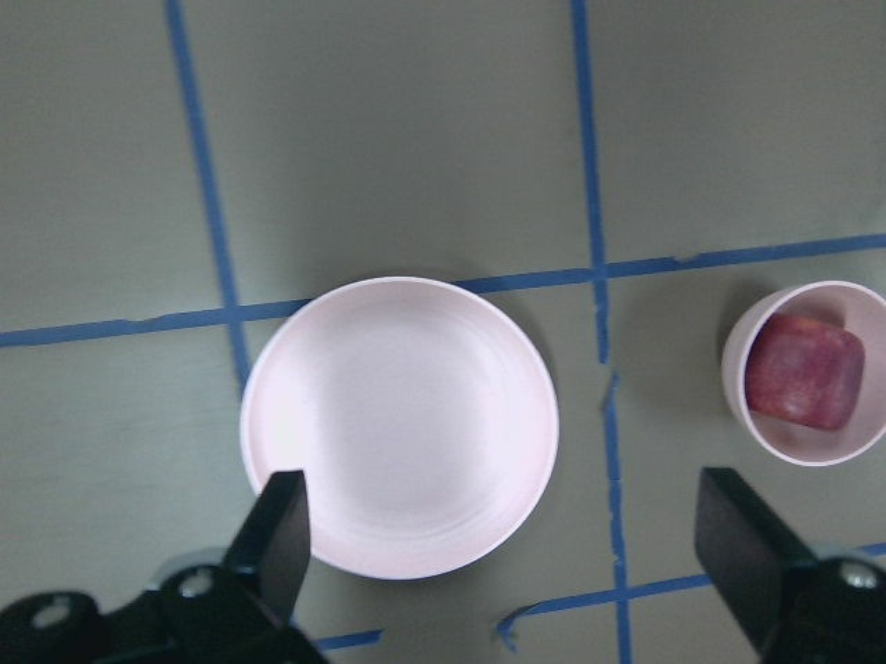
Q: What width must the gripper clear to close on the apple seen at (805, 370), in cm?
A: It measures about 7.1 cm.
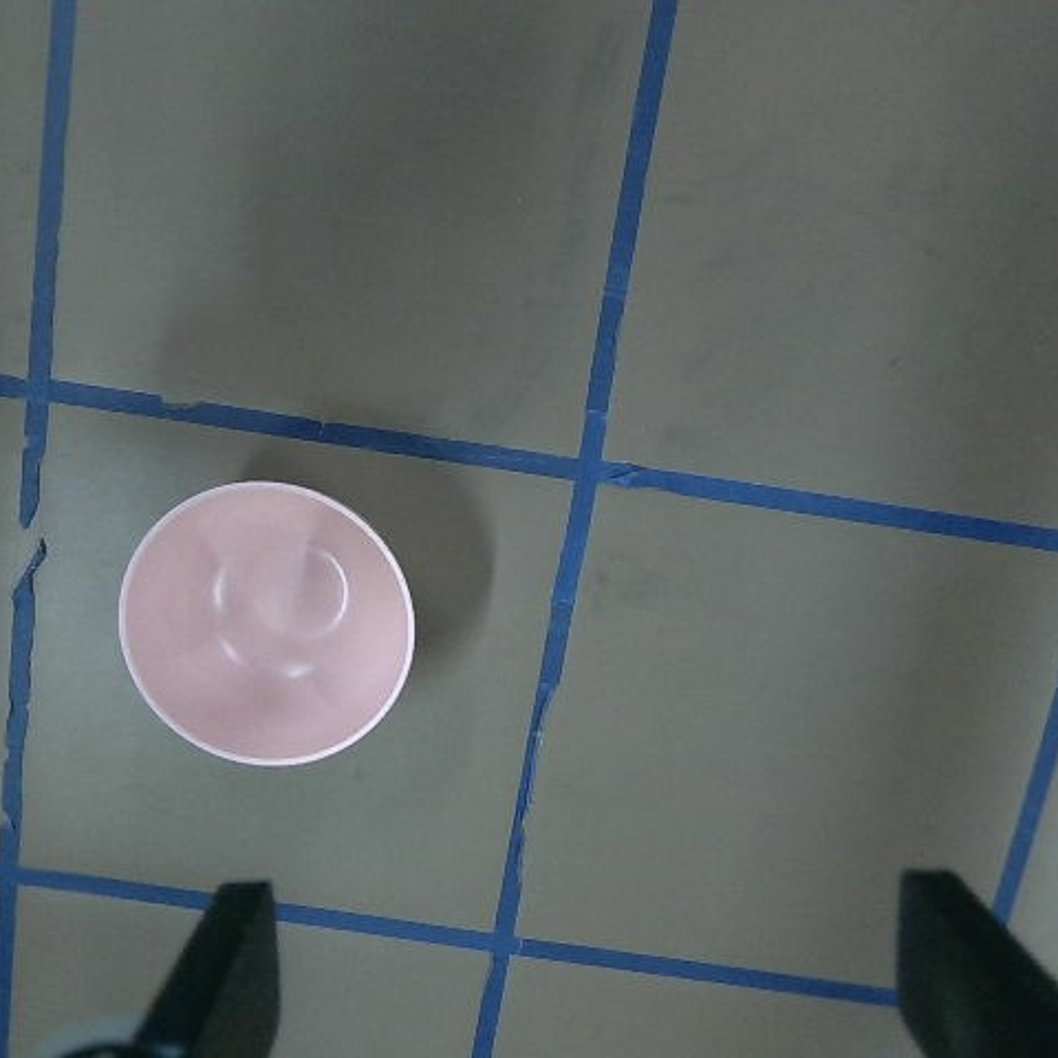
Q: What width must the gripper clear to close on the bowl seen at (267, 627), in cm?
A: It measures about 11.8 cm.
